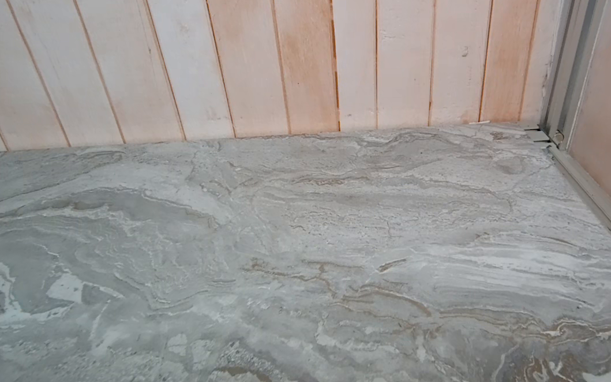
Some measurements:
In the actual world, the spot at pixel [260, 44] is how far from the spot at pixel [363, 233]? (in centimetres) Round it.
I get 26 centimetres.
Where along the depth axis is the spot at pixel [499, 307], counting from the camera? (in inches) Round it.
Looks like 9 inches.
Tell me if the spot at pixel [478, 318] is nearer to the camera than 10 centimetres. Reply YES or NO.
NO.
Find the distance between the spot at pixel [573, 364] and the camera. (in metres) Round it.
Close to 0.20 metres.
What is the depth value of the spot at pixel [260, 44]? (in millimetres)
Depth: 468 millimetres.
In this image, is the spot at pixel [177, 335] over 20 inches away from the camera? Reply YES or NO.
NO.
